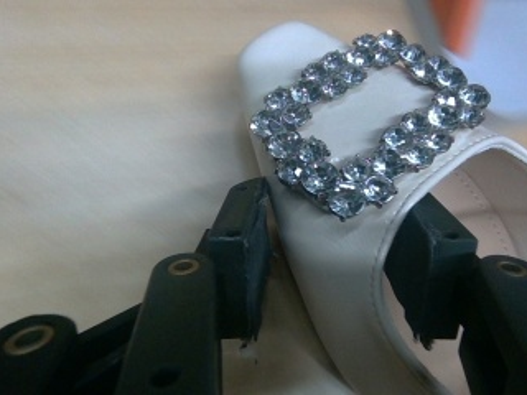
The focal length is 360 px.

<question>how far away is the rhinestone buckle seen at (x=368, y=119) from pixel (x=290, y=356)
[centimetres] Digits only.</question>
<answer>7.6</answer>
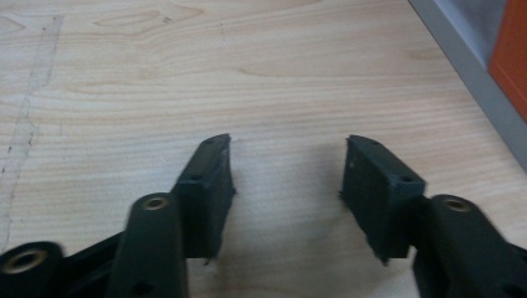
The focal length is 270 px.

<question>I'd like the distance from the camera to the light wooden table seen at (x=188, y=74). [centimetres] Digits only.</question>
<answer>13.8</answer>
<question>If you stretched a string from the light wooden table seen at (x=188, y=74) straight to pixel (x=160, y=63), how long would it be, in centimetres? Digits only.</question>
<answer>1.7</answer>
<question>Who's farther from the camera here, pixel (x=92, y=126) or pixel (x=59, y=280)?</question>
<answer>pixel (x=92, y=126)</answer>
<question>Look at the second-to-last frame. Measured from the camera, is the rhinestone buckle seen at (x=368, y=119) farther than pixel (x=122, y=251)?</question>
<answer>no</answer>
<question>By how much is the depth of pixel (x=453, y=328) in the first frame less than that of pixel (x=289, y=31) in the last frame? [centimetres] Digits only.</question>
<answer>8.0</answer>
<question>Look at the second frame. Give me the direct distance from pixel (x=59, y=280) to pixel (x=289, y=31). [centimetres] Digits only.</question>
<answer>14.7</answer>
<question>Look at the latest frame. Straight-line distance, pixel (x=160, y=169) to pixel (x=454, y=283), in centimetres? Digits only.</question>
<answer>10.3</answer>
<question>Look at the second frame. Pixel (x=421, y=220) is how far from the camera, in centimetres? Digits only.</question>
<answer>6.8</answer>
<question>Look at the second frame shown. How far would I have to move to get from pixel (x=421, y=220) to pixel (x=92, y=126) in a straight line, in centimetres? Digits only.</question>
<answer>13.4</answer>
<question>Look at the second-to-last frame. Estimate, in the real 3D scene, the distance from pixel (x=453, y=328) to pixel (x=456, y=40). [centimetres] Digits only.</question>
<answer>11.5</answer>
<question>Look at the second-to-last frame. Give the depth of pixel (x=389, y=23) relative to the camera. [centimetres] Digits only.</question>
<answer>15.4</answer>
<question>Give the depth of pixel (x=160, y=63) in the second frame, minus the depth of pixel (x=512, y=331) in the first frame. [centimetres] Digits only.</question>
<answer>9.1</answer>
